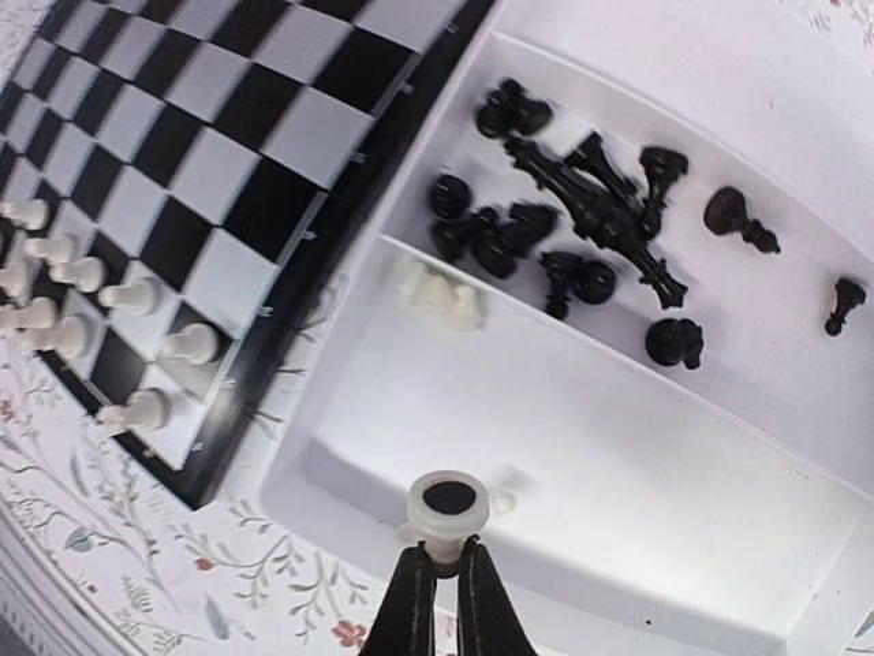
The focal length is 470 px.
required lateral move for the tray located at (615, 465): right
approach-axis distance from the fingertips to the tray located at (615, 465): 6.4 centimeters
